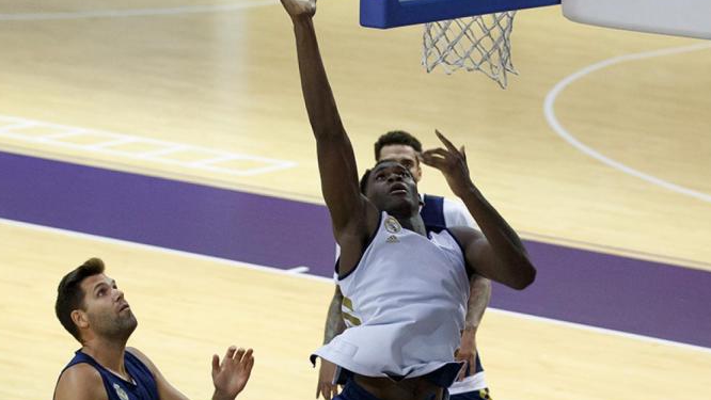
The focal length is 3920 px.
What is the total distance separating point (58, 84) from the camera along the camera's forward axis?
30047mm

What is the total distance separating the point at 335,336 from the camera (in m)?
12.7

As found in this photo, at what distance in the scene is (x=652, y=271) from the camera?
21.4 metres

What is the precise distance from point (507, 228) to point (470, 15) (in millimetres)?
1127

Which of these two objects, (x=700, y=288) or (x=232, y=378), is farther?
(x=700, y=288)

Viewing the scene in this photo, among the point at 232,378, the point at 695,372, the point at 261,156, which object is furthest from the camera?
the point at 261,156

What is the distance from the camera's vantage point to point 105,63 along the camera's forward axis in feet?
105

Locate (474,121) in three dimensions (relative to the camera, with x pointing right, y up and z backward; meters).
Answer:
(0.87, 0.58, -28.62)

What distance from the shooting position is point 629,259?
21.8 m

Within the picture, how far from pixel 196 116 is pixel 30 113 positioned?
3.93ft

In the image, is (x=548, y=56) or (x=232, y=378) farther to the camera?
(x=548, y=56)

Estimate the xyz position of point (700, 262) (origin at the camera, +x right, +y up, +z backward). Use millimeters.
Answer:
(1913, -349, -21749)

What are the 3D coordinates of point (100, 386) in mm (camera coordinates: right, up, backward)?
(-727, -533, -11179)

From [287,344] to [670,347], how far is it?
1.85 m

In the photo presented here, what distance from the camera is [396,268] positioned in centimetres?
1169

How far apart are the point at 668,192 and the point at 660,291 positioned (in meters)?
4.23

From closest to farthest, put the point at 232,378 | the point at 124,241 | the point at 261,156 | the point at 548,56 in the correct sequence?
the point at 232,378 → the point at 124,241 → the point at 261,156 → the point at 548,56

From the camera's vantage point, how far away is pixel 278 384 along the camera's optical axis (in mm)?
17561

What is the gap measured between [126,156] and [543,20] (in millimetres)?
12447

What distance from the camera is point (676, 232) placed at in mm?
22999

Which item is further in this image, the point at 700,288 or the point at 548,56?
the point at 548,56

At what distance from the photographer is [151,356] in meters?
18.0

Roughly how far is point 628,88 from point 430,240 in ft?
64.0
